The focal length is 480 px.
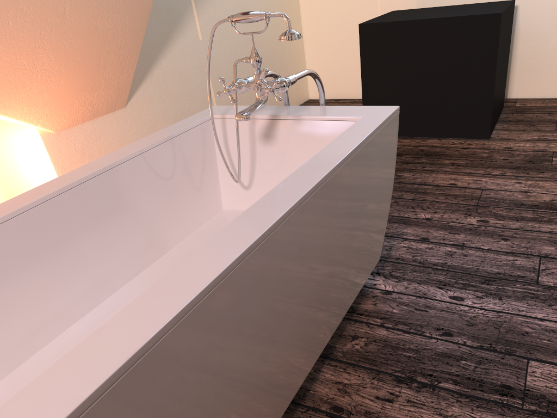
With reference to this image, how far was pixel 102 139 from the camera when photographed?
8.78 feet

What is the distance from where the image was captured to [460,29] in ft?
9.75

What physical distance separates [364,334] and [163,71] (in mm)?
2183

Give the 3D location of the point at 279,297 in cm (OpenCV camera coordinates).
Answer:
(0, 15, 108)

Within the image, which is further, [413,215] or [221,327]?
[413,215]

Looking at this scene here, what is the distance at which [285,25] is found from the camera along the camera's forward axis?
4311 mm

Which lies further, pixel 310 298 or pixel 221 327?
pixel 310 298

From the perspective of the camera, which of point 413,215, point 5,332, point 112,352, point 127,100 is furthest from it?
point 127,100

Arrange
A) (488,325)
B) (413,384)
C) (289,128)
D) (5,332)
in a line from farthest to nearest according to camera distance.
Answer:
(289,128), (488,325), (413,384), (5,332)

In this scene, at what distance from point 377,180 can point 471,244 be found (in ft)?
2.41

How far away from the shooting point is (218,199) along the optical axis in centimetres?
198

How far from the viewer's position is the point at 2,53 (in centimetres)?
181

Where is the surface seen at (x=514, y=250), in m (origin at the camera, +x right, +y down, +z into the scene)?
(0.98, 0.09, 2.00)

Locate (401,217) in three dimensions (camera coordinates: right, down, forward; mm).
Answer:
(603, -51, 2369)

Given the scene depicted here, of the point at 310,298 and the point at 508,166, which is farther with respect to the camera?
the point at 508,166

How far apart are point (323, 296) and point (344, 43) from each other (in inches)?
145

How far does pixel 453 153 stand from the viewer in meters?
3.06

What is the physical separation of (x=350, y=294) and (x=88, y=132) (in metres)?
1.76

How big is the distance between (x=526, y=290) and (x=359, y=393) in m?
0.78

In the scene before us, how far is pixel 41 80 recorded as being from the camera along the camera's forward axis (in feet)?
6.82

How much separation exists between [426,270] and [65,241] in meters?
1.34

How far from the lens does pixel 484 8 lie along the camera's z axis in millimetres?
3130

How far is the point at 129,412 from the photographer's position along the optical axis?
0.70 m
